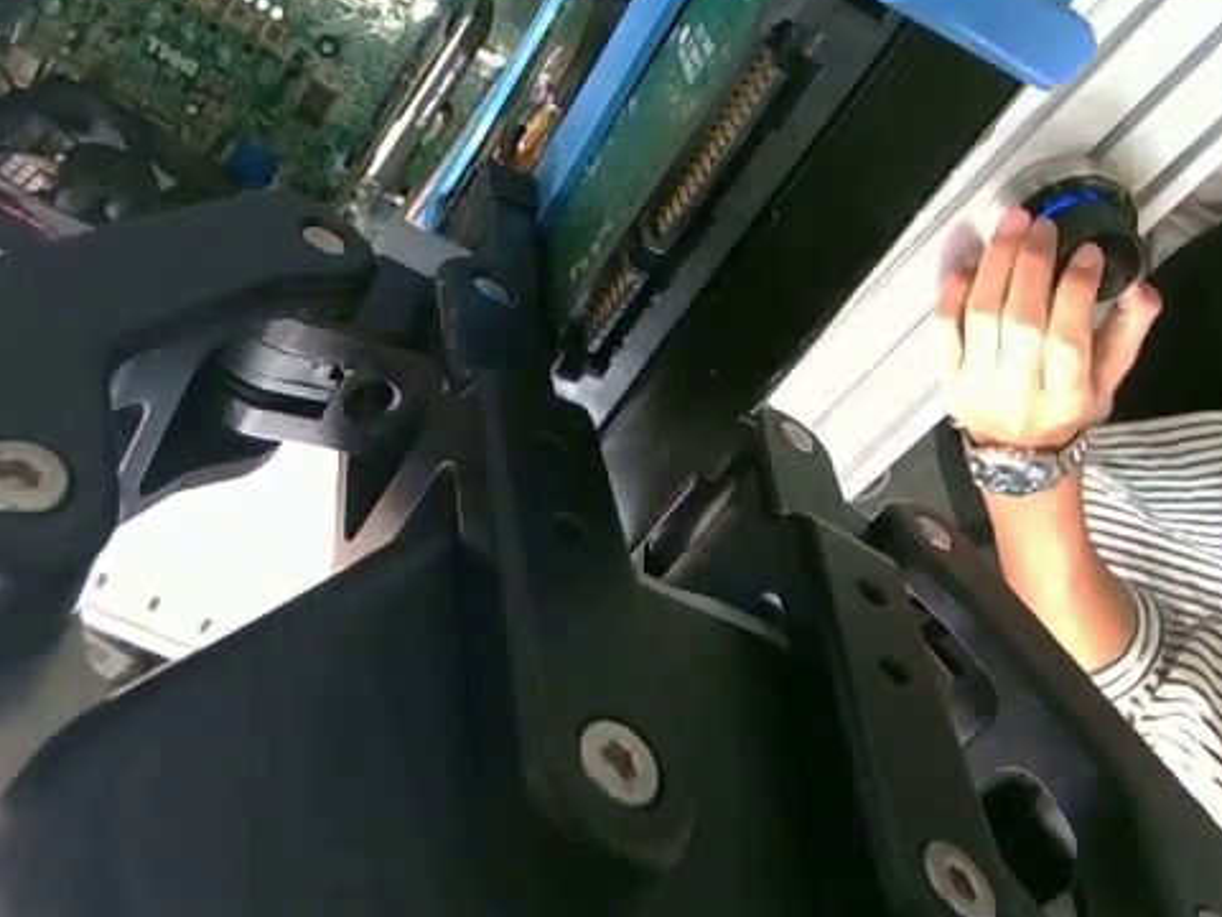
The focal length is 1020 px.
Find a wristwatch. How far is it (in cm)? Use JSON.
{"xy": [1004, 469], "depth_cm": 58.8}
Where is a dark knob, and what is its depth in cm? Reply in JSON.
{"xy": [1090, 207], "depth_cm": 49.4}
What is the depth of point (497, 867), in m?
0.062
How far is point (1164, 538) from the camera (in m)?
0.873
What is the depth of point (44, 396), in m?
0.073
